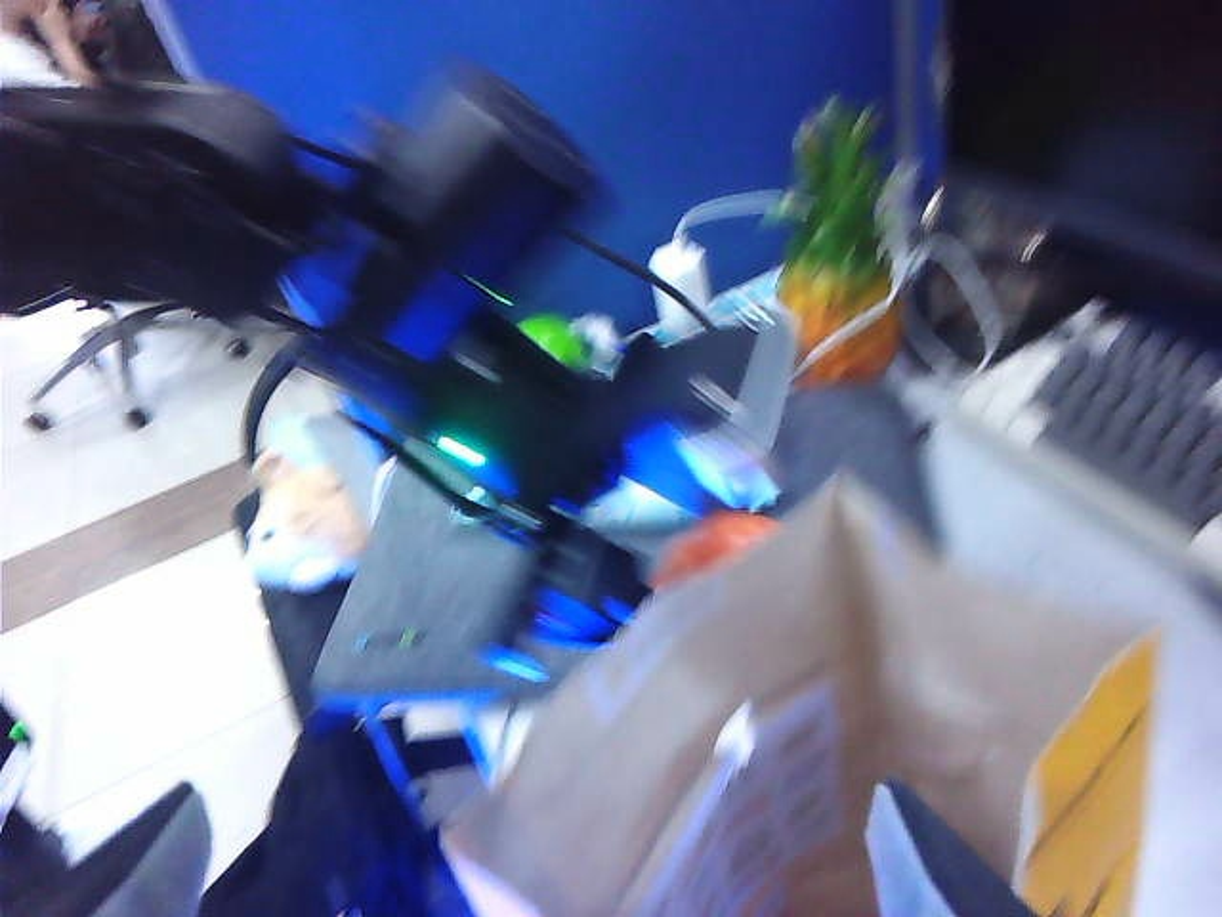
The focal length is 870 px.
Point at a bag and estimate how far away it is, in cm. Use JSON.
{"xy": [697, 772], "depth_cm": 26.1}
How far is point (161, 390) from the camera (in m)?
3.01
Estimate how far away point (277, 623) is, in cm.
142.3
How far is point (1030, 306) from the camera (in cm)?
67.9
